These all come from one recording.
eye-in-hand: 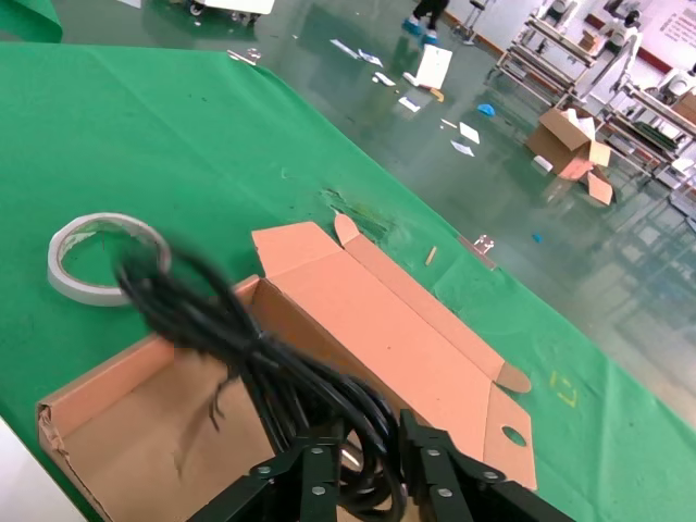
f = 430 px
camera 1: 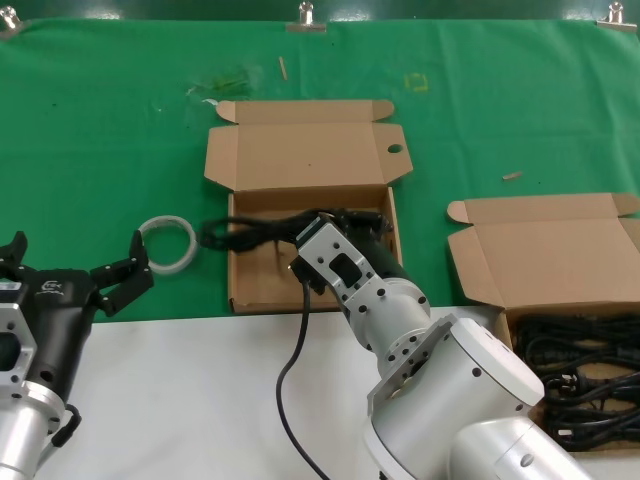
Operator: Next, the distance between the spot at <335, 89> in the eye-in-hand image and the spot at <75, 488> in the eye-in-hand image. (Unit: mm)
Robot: Estimated: 3139 mm.
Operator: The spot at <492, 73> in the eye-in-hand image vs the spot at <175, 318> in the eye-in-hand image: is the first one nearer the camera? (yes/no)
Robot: no
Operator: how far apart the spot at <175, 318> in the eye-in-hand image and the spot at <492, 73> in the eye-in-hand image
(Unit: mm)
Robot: Straight line: 6592 mm.
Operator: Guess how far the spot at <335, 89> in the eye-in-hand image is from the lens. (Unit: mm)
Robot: Maybe 3062 mm.
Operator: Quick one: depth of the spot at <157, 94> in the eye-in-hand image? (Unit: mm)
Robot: Somewhere near 564 mm.
